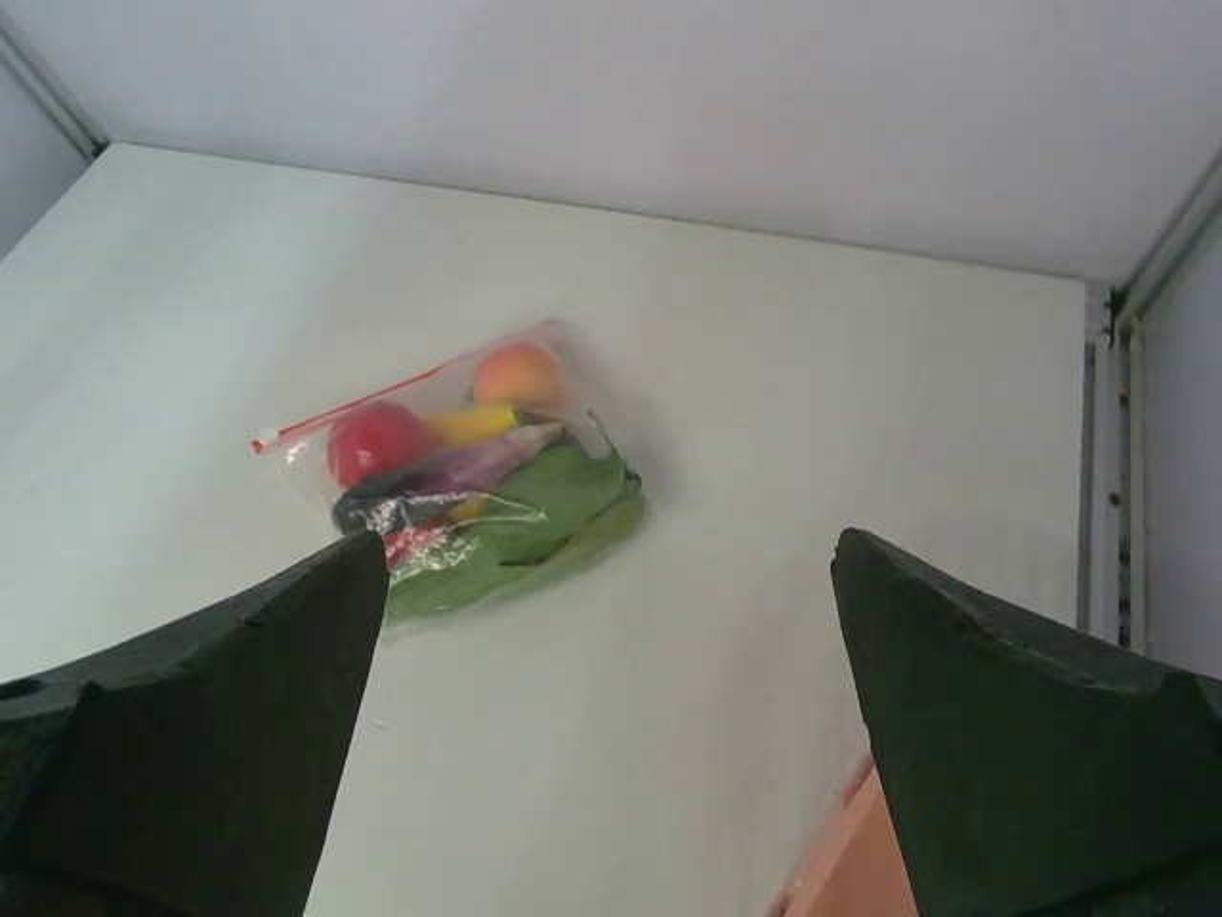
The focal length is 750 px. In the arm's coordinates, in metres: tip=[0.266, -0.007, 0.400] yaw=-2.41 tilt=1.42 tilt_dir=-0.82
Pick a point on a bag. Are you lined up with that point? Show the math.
Bag: pixel (489, 482)
Where the gripper would land if it went straight down: (690, 780)
Gap right in the picture ≈ -0.125 m
Gap up in the picture ≈ 0.184 m
Picture right, in the arm's axes = (cos(yaw), sin(yaw)) = (cos(-2.41), sin(-2.41)) = (-0.744, -0.668)
Picture up, in the arm's axes = (-sin(yaw), cos(yaw)) = (0.668, -0.744)
Move = gap right × picture right + gap up × picture up = -0.125 × (-0.744, -0.668) + 0.184 × (0.668, -0.744) = (0.216, -0.053) m
New position = tip + move = (0.266, -0.007) + (0.216, -0.053) = (0.482, -0.060) m
Distance to move = √(0.216² + (-0.053)²) = 0.222 m
Lined up (within 0.02 m)? 0.222 ≥ 0.02, so no
